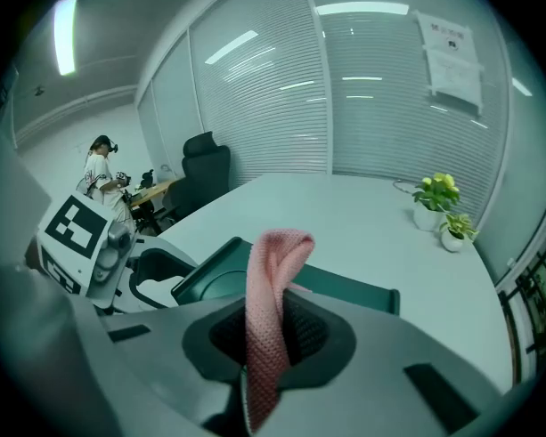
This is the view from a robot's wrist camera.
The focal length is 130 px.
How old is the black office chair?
Can't tell from the photo.

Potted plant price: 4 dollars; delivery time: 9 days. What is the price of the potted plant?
4 dollars.

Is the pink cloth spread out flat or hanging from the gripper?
Hanging from the gripper.

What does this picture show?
A gripper holds a pink cloth over a green tray on a white table, with two potted plants to the right and a person standing by a desk in the background of an office.

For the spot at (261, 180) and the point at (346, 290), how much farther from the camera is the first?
Around 65.8 cm, I think.

